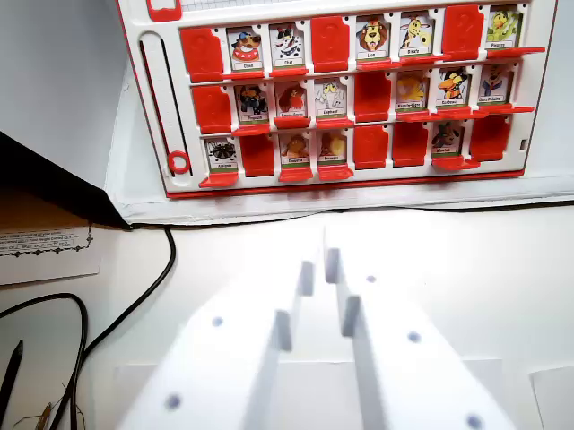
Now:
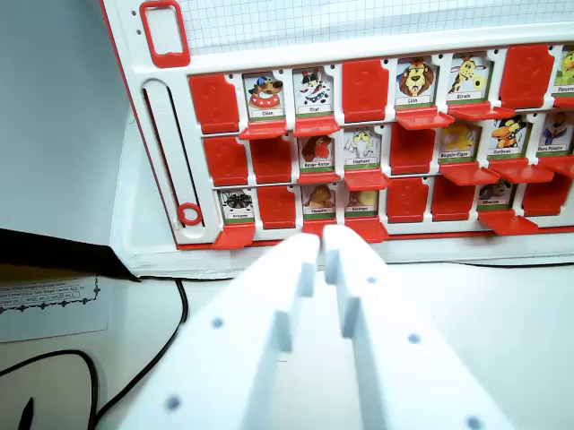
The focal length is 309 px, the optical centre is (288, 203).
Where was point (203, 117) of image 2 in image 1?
[191, 67]
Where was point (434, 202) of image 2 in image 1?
[394, 149]
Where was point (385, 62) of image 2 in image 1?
[345, 18]
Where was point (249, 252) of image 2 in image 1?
[233, 200]
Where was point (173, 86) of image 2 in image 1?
[166, 38]
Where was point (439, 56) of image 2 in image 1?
[390, 14]
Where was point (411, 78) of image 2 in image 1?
[368, 34]
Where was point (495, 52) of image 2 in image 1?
[435, 11]
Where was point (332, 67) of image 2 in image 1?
[302, 23]
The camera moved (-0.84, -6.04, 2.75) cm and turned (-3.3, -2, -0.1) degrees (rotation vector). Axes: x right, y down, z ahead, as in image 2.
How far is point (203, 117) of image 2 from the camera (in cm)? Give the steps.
Same point in image 1: (191, 67)
Lens distortion: small
With the camera's turn undone = (191, 67) rotated by (3.3, 2, 0.1) degrees = (200, 47)
Disparity in y = 47 - 117 = -70 px
Pixels from centre = 47 - 203 = -156 px
Depth = (focal length * move down - pixels from centre * move ahead) / disparity = (309 * (-6.04) - (-156) * 2.75) / (-70) = (-1866.36 - (-429)) / (-70) = -1437.36 / (-70) = 20.5 cm
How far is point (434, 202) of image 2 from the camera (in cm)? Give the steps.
Same point in image 1: (394, 149)
Lens distortion: small
With the camera's turn undone = (394, 149) rotated by (3.3, 2, 0.1) degrees = (408, 130)
Disparity in y = 130 - 202 = -72 px
Pixels from centre = 130 - 203 = -73 px
Depth = (focal length * move down - pixels from centre * move ahead) / disparity = (309 * (-6.04) - (-73) * 2.75) / (-72) = (-1866.36 - (-200.75)) / (-72) = -1665.61 / (-72) = 23.1 cm
